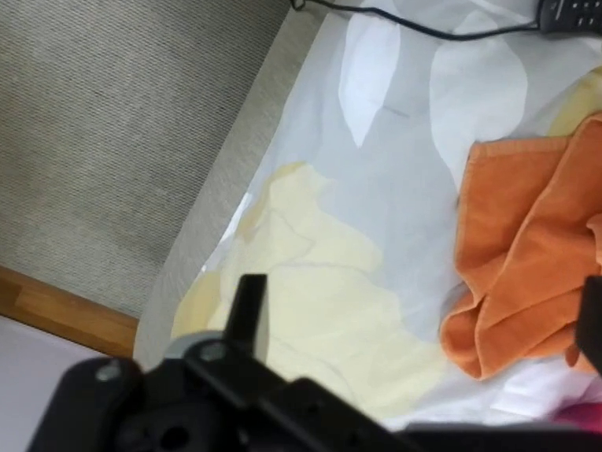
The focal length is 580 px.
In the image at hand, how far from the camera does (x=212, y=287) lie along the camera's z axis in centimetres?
74.6

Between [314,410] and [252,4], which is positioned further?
[252,4]

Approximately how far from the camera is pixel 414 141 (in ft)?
1.75

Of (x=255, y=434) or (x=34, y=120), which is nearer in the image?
(x=255, y=434)

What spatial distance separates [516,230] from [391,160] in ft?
0.47

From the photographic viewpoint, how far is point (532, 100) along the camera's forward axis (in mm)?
527

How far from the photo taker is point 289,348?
1.944 ft

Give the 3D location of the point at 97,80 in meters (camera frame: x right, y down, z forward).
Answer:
(-0.397, -0.283, 1.139)

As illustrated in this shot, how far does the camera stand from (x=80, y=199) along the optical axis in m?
1.23

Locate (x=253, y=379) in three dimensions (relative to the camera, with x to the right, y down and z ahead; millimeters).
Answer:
(-9, 28, 106)

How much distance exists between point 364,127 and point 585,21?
0.681 feet

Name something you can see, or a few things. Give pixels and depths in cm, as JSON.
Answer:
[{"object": "bed covers", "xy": [325, 287], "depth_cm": 57.6}]

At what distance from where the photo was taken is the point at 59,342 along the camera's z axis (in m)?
1.33

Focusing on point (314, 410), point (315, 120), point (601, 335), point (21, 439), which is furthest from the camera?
point (21, 439)

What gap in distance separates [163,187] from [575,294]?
0.88 m

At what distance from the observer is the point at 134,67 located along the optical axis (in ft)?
3.73

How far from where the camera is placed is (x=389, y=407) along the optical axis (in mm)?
619

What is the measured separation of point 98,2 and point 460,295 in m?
0.88
